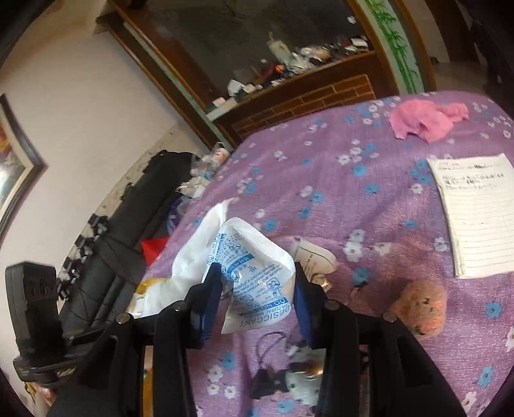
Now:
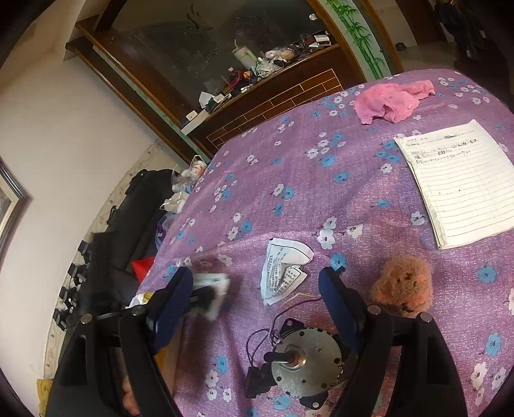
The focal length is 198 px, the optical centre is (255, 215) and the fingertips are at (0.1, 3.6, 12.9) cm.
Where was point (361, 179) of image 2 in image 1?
[391, 195]
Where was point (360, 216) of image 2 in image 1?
[387, 233]
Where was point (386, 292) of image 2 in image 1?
[404, 313]
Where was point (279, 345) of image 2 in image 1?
[298, 354]
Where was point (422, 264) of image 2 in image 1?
[440, 291]
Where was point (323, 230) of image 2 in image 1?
[351, 242]
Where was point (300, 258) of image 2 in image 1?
[327, 267]
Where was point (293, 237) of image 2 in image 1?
[320, 244]
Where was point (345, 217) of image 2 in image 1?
[373, 232]
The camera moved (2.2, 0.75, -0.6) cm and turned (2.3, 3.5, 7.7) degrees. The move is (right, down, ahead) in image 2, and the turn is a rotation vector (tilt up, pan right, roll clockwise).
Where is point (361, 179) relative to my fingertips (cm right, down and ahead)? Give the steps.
Same point in image 1: (391, 195)
Lens distortion: too large to triangulate
Depth by eye ≈ 24.4 cm
Right of the camera ≈ 14.7 cm
Down from the camera ≈ -5.1 cm
Offset = (right, down, depth) − fingertips = (14.7, -5.1, 24.4) − (0.1, 3.6, 12.9) = (14.6, -8.7, 11.5) cm
Would the fingertips close on that exact spot? no
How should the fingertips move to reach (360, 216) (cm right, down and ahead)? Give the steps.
Same point in image 1: (387, 233)
Lens distortion: too large to triangulate
Depth by eye ≈ 20.7 cm
Right of the camera ≈ 12.1 cm
Down from the camera ≈ 0.1 cm
Offset = (right, down, depth) − fingertips = (12.1, 0.1, 20.7) − (0.1, 3.6, 12.9) = (12.0, -3.5, 7.8) cm
Would the fingertips close on that exact spot? no
